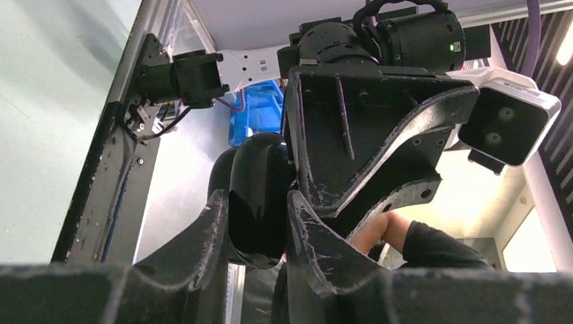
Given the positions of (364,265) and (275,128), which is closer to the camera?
(364,265)

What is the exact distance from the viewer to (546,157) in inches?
152.24

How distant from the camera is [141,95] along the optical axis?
1.973ft

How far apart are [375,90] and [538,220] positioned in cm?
431.6

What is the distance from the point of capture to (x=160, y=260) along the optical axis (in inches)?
3.12

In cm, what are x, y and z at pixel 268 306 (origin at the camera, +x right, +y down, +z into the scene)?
(-5.1, 39.3, 104.0)

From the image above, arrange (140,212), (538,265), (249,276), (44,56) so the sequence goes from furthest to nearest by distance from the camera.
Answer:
(538,265), (249,276), (140,212), (44,56)

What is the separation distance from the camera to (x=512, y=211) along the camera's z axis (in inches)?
170.33

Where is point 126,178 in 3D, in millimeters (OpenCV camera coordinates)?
(-242, 25, 560)

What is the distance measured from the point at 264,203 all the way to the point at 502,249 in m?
5.132

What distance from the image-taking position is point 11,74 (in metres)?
0.393

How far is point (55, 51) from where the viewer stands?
452 millimetres

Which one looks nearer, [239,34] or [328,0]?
[328,0]

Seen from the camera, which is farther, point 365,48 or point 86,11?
point 86,11

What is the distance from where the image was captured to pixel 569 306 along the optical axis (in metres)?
0.034

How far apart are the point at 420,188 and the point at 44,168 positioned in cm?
40.9

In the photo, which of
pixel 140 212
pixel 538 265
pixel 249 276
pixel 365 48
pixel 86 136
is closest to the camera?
pixel 365 48

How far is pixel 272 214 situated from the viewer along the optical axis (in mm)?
136

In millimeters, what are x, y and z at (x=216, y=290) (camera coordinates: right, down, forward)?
(-17, 32, 93)

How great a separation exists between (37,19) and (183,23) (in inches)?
15.12

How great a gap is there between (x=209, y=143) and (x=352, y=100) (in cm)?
68.9

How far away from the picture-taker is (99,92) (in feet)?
1.719

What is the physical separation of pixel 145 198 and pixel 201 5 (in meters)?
0.487
